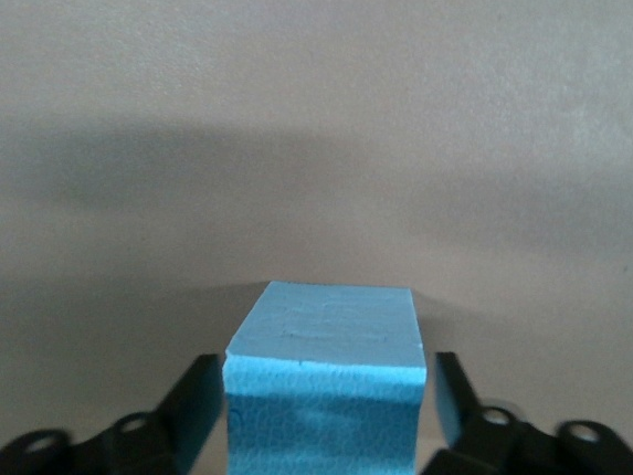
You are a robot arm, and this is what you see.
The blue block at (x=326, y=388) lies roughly 5.0 centimeters from the fingertips.
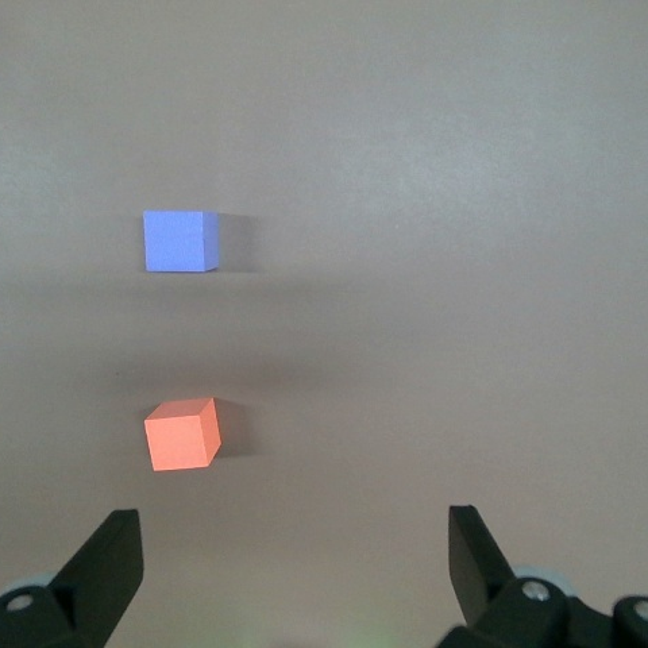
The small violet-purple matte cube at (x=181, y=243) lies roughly 40.6 centimeters from the fingertips.
